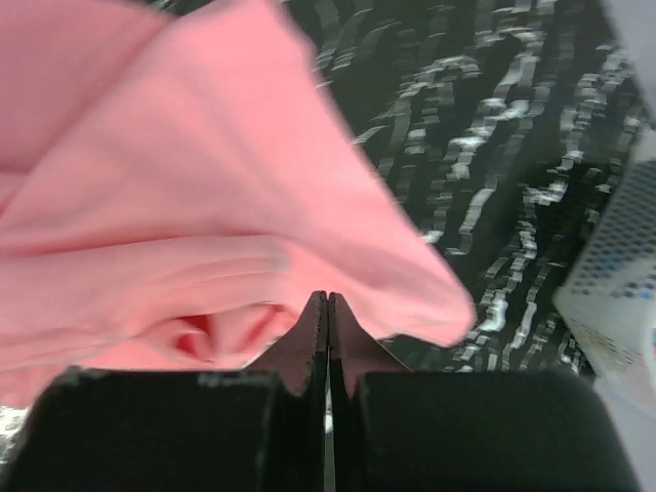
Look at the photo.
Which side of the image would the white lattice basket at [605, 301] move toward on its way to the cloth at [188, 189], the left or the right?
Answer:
left
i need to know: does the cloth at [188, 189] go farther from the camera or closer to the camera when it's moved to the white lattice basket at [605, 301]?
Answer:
farther
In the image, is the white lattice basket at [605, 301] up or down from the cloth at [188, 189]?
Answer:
down
